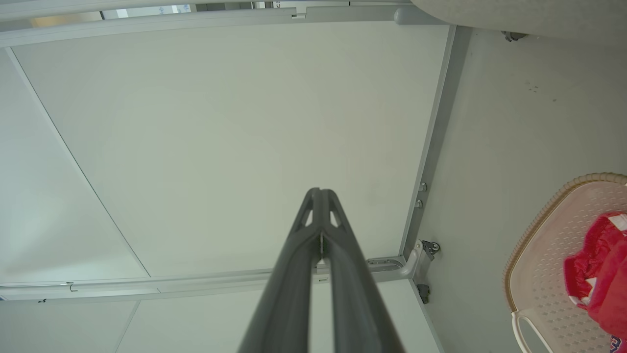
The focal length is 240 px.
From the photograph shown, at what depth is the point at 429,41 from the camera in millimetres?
651

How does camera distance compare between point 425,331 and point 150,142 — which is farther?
point 425,331

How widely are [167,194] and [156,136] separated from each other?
22.7 cm

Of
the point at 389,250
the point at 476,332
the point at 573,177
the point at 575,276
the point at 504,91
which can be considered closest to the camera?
the point at 575,276

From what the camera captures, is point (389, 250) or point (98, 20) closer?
point (98, 20)

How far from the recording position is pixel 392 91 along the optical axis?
718 mm

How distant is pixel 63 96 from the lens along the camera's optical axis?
0.658 m

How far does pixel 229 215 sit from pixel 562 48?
1.015m

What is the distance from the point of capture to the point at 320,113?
74.2cm

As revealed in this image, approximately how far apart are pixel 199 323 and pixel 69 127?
0.795m

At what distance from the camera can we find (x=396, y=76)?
69.5 cm

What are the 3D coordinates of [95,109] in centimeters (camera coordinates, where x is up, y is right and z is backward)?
(19.7, -63.5, -68.6)

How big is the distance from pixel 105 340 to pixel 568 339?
1.323 m

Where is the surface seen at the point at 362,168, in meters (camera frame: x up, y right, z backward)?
(0.026, 0.181, -0.857)

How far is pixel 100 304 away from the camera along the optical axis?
0.971 meters

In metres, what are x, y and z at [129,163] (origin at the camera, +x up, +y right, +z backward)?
(0.043, -0.604, -0.785)

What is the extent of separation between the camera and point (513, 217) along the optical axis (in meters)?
0.567

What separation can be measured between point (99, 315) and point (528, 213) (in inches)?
58.63

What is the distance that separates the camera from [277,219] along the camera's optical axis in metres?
0.957

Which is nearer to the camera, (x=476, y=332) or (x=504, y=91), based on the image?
(x=504, y=91)

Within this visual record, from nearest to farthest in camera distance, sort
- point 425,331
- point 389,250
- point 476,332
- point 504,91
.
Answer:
point 504,91, point 476,332, point 425,331, point 389,250

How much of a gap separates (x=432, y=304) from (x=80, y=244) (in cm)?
148.2

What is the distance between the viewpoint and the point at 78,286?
1.038 meters
